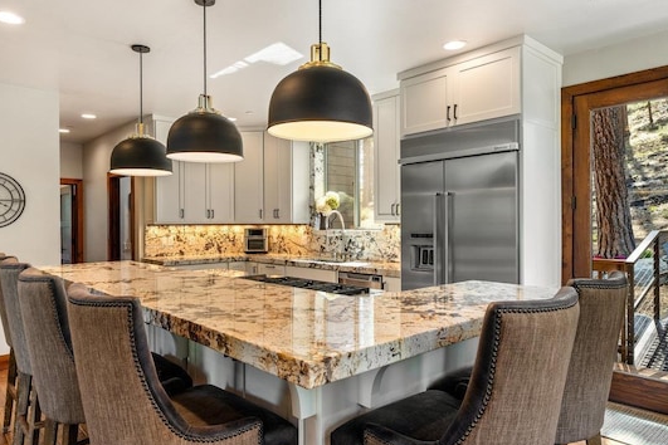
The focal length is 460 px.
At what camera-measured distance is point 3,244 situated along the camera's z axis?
13.8 ft

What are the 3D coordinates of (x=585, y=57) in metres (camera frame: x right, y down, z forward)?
(1.87, -1.23, 3.52)

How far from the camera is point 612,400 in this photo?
3421mm

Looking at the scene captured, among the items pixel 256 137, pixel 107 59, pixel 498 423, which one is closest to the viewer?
pixel 498 423

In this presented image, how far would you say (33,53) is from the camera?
3.43 meters

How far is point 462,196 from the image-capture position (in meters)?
3.55

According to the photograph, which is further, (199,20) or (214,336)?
(199,20)

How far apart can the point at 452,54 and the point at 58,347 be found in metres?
3.21

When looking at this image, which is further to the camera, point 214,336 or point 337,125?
point 337,125

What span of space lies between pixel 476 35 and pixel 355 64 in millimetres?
992

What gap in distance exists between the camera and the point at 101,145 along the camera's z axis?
21.5ft

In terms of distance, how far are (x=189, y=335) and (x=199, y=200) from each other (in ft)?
15.1

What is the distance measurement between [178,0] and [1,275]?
69.2 inches

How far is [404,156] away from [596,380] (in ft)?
8.79

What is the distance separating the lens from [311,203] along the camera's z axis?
19.4 ft

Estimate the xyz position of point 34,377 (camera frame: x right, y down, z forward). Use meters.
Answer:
(-1.16, 0.60, 1.73)

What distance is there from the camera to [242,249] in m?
6.45

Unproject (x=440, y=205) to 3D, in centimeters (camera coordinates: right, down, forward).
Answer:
(84, -13, 369)

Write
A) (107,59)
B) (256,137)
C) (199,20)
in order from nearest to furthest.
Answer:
(199,20) < (107,59) < (256,137)

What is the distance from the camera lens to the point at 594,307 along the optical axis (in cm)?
146

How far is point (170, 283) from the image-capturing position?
2.35 metres

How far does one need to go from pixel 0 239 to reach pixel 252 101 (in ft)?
9.01
